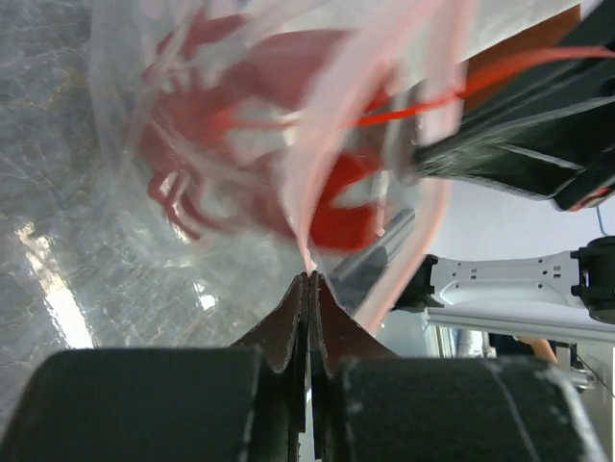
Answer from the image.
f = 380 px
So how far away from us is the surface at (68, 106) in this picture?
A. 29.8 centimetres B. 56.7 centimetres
A
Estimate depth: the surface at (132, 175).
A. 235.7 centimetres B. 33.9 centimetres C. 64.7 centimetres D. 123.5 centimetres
B
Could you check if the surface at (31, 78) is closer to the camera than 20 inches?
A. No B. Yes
B
